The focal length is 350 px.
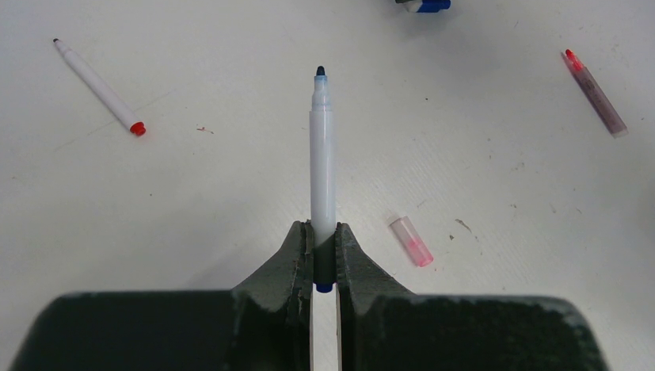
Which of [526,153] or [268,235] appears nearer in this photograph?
[268,235]

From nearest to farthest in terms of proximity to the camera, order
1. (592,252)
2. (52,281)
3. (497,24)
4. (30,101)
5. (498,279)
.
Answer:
(52,281) → (30,101) → (498,279) → (592,252) → (497,24)

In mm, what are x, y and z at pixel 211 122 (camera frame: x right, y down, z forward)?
(-82, -45, 245)

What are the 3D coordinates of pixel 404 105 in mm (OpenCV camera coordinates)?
(65, -67, 289)

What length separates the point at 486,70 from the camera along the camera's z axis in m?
0.321

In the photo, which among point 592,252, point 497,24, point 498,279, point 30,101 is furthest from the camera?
point 497,24

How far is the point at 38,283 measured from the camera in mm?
197

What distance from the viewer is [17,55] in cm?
22.3

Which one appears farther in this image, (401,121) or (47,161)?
(401,121)

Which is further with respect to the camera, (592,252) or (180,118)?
(592,252)

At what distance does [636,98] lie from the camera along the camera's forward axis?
0.366 meters

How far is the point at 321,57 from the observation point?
0.280 meters

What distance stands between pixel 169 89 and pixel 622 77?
1.497 feet

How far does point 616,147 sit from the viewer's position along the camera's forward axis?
0.341 m

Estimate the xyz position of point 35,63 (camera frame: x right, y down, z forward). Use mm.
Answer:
(-191, -80, 225)

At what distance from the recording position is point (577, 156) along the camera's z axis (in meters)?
0.325

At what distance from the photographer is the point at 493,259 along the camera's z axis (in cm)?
27.5

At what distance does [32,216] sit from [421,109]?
0.928 feet

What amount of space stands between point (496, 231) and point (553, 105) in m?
0.151

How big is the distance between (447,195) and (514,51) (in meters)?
0.176

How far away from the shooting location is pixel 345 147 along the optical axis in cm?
26.6

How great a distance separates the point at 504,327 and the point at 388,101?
26.3 cm

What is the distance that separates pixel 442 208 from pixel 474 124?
0.285 ft
